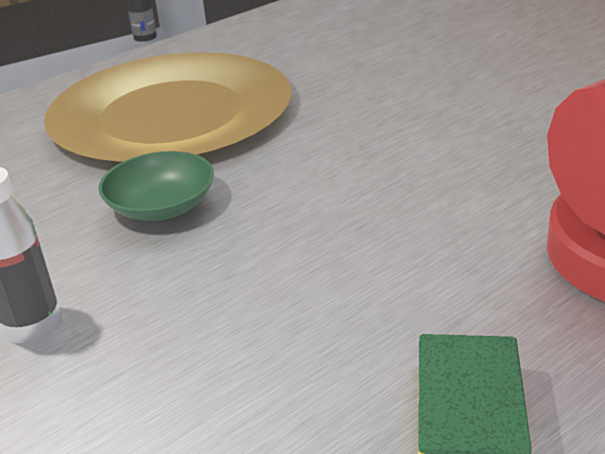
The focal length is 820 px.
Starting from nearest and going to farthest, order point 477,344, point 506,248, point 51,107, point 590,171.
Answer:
point 477,344 < point 590,171 < point 506,248 < point 51,107

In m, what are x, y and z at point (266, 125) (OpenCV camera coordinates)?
(-0.035, -0.099, 0.799)

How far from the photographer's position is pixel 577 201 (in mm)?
568

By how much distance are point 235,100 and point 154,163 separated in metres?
0.164

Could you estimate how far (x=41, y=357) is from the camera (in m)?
0.565

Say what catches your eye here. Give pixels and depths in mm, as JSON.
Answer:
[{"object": "plate", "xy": [167, 105], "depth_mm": 878}, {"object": "sponge", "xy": [471, 395], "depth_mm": 472}, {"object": "bowl", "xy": [157, 184], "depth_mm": 739}]

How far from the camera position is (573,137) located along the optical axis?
55.0cm

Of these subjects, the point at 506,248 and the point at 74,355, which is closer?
the point at 74,355

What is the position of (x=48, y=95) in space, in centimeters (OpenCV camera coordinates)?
(-28.9, -15.0, 93.2)

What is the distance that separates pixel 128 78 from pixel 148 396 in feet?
1.640

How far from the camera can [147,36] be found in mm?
1872

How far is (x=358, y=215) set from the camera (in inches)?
26.94

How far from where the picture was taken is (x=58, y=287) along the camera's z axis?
2.070ft

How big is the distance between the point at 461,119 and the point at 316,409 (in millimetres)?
404

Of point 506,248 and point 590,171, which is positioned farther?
point 506,248

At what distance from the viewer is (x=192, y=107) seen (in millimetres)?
870

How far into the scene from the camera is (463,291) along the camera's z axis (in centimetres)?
59.2
